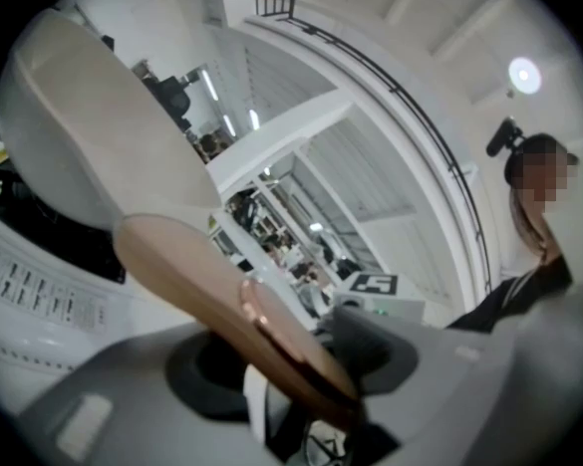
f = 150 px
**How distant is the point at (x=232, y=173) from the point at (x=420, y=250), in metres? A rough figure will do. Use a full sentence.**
The distance of the point at (x=420, y=250) from the point at (x=232, y=173) is about 2.81 m.

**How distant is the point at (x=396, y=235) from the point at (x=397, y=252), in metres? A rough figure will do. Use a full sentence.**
The distance of the point at (x=397, y=252) from the point at (x=396, y=235) is about 0.52 m.

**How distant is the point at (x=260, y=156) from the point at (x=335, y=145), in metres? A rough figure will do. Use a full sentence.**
The distance of the point at (x=335, y=145) from the point at (x=260, y=156) is about 1.70 m.

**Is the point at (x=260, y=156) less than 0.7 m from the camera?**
no

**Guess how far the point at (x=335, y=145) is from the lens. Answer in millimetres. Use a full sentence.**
The range from the camera to the point at (x=335, y=145) is 2193 mm.

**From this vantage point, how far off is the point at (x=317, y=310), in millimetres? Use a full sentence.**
In camera coordinates, the point at (x=317, y=310) has a depth of 1254 mm.

